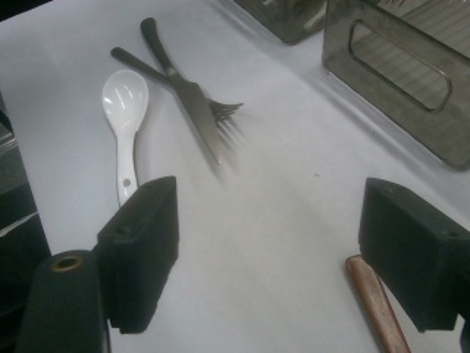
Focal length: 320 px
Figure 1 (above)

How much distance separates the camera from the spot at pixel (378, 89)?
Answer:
23.7 centimeters
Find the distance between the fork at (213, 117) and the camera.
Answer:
27.0 centimeters
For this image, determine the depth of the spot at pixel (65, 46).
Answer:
36.2 centimeters
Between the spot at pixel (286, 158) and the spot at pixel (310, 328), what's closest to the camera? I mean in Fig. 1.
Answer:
The spot at pixel (310, 328)
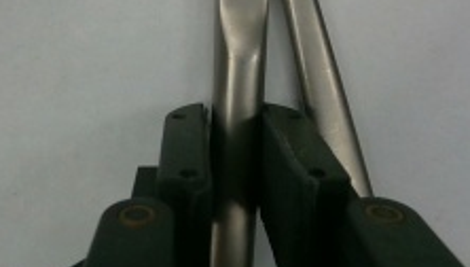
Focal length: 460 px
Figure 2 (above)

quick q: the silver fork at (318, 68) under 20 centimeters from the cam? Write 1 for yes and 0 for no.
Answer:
1
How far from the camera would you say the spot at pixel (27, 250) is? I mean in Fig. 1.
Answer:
28.8 centimeters
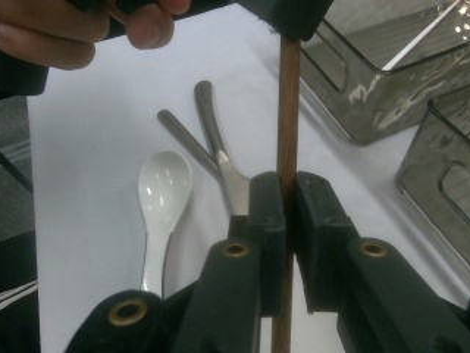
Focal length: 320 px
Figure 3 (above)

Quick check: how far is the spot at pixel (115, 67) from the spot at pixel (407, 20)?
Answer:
34.4 centimeters
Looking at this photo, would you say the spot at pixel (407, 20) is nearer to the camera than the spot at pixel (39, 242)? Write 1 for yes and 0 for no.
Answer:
0
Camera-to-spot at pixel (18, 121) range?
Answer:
143.0 centimeters
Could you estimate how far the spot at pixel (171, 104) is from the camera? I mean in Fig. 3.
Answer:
32.2 centimeters
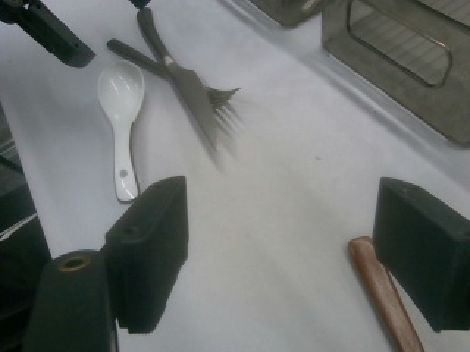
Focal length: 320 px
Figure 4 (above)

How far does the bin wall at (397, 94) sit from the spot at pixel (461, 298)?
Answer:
19.3 centimeters
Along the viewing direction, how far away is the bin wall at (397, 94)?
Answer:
22.5 centimeters
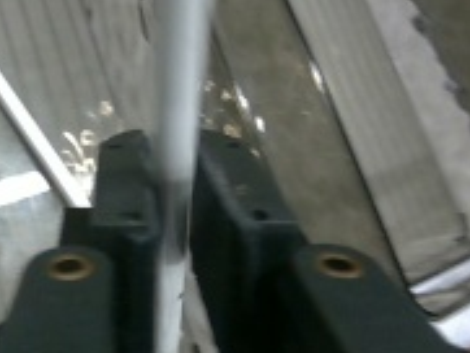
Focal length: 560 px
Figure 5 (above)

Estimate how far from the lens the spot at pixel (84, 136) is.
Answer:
22.2 centimeters
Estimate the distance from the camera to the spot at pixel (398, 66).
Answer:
34.7 centimeters
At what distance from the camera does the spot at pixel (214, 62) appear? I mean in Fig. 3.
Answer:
35.3 centimeters
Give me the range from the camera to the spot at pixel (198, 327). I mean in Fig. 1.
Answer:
19.0 centimeters
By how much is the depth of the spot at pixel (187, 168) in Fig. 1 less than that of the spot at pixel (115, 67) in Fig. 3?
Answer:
11.7 centimeters
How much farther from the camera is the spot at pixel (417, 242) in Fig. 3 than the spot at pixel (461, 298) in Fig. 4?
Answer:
14.3 centimeters
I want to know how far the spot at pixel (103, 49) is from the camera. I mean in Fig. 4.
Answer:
34.0 centimeters
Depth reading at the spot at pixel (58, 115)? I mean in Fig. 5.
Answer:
21.8 centimeters
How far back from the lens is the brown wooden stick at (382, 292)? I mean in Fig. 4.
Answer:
16.6 centimeters
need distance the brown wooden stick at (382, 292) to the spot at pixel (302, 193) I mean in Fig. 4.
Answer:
7.7 centimeters
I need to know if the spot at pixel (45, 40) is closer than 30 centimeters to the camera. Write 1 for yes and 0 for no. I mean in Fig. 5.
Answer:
1
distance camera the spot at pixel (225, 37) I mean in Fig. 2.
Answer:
9.3 centimeters
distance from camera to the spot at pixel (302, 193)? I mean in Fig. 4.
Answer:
21.2 centimeters
